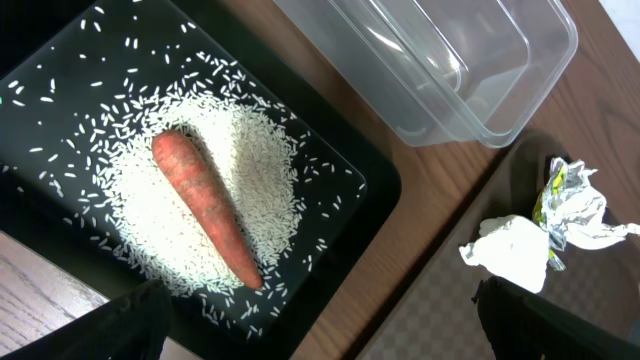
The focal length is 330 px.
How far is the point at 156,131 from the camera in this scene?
0.23 metres

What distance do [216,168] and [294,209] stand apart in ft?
0.23

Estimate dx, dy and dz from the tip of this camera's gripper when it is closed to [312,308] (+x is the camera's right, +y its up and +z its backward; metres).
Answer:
(-0.007, -0.062, -0.148)

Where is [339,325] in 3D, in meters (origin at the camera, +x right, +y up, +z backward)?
(0.014, -0.123, -0.276)

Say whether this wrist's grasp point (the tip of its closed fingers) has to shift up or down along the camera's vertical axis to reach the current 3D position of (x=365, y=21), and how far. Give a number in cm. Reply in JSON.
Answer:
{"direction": "up", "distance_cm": 13.7}

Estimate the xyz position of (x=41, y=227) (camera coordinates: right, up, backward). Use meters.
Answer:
(-0.179, -0.030, -0.204)

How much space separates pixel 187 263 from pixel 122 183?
7.2cm

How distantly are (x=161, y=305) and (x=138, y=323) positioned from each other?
12 mm

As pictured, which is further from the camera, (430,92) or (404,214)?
(404,214)

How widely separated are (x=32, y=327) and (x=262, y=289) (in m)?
0.15

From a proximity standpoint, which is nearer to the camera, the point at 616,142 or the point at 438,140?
the point at 438,140

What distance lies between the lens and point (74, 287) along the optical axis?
217 millimetres

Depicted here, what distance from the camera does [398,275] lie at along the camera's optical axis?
296 mm

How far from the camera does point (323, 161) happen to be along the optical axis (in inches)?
10.81

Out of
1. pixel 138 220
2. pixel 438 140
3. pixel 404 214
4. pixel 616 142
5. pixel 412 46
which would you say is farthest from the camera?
pixel 616 142

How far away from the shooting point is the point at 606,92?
1.323ft

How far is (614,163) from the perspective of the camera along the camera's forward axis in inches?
15.80

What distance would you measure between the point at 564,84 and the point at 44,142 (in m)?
0.51

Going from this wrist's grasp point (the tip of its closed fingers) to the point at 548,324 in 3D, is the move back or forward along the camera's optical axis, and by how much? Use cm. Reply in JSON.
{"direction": "back", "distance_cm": 2.8}

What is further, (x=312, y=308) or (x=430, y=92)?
(x=312, y=308)

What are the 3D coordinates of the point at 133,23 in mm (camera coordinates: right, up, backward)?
(-137, 114, -233)

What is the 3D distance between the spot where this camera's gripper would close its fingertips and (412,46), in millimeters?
167

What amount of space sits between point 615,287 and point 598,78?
25.7cm

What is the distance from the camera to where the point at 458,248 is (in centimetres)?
31.4

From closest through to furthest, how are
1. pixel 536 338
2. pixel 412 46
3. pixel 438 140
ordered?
pixel 536 338 → pixel 412 46 → pixel 438 140

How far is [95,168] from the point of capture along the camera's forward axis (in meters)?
0.22

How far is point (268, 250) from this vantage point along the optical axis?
25.5 centimetres
